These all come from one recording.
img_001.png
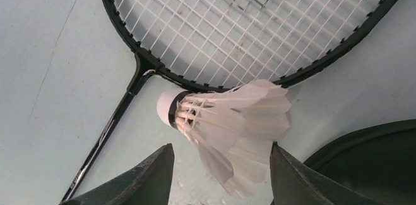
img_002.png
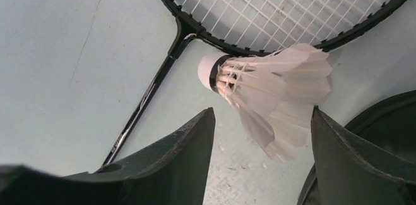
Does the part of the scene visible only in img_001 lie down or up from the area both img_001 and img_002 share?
Up
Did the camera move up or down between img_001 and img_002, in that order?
Down
